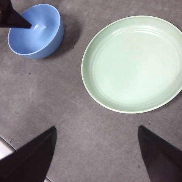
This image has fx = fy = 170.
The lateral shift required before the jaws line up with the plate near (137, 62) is 0.080 m to the right.
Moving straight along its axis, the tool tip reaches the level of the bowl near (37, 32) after 0.359 m.
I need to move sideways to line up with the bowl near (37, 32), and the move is 0.151 m to the left.
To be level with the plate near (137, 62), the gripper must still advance 0.232 m.
